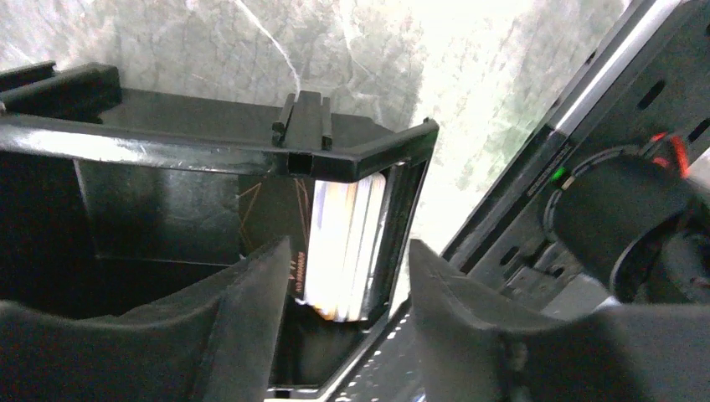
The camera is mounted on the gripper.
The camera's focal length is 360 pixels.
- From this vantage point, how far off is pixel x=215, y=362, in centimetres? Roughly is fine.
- 8 centimetres
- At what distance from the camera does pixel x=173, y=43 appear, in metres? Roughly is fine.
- 0.16 metres
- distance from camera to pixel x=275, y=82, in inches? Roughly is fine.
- 7 inches
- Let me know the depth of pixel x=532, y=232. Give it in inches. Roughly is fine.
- 9 inches
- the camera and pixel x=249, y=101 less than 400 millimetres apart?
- yes
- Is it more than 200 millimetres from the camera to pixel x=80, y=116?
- no
